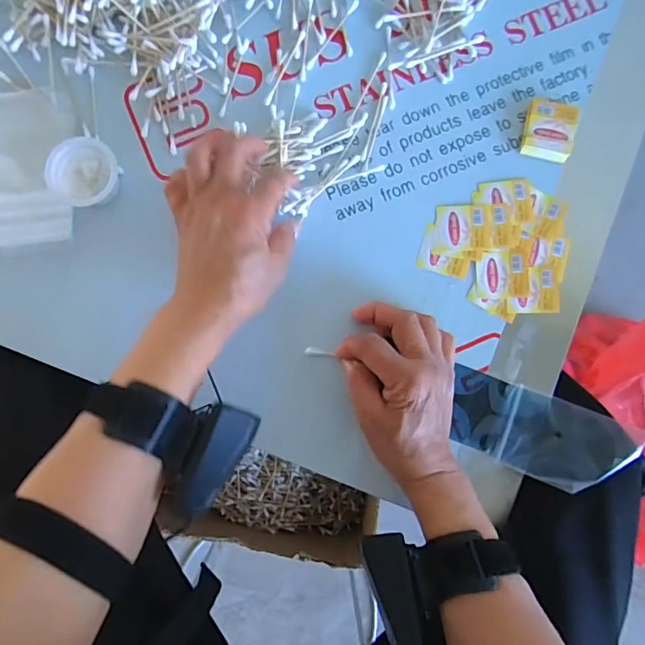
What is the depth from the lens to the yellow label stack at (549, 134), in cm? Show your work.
Edges: (554, 101), (541, 160)
Physical size across the view ≈ 5.2 cm
Size in pixels = √((554 − 541)² + (160 − 101)²) = 60 px
Focal length ≈ 470 px
Depth = focal length × physical size / size in pixels = 470 × 5.2 / 60 = 40.7 cm
